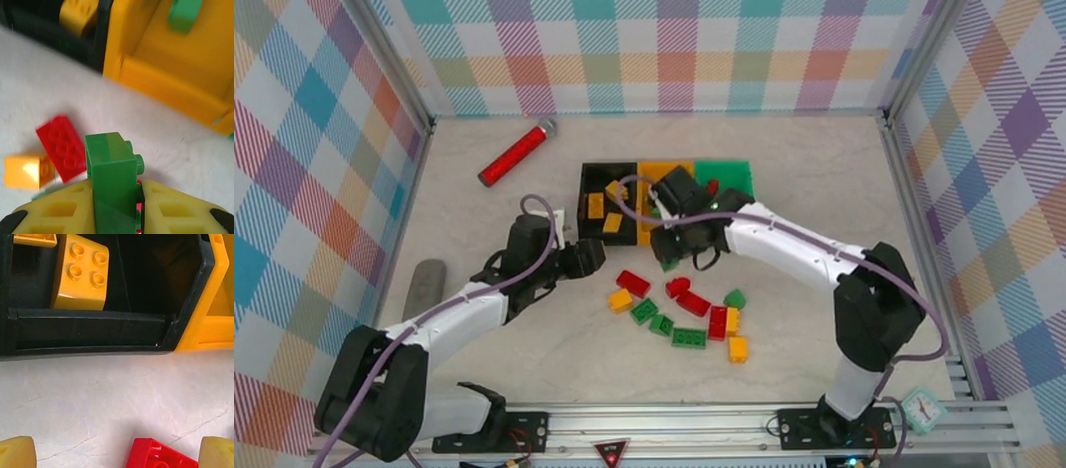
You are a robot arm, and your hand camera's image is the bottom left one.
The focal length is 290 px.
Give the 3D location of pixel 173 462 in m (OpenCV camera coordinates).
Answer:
(0.036, 0.071, 0.184)

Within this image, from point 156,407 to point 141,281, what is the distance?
9.4 centimetres

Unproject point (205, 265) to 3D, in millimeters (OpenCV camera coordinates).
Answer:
(50, -48, 160)

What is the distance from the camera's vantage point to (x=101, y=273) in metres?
0.192

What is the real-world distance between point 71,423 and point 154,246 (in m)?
0.129

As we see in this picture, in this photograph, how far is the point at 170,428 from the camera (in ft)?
0.708

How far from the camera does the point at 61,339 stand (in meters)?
0.151

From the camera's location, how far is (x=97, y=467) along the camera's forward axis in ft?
0.591

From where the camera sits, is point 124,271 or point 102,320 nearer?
point 102,320

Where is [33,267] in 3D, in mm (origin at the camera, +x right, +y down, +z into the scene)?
(-56, -56, 191)

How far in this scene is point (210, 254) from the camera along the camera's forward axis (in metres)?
0.161

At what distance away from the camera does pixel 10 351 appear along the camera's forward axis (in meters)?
0.138

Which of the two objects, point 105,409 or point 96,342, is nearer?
point 96,342

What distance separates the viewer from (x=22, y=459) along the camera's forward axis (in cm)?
8.3

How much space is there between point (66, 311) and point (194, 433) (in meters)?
0.146

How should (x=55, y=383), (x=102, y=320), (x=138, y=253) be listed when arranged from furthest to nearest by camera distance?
(x=138, y=253) > (x=55, y=383) > (x=102, y=320)

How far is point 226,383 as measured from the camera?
0.851ft

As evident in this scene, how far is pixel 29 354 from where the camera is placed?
14.4cm

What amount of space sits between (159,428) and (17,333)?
127mm

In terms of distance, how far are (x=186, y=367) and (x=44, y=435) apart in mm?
128

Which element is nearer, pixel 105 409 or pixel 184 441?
pixel 105 409

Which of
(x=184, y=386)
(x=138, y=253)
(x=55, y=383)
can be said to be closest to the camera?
(x=55, y=383)

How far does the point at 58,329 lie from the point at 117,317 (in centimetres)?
3.4
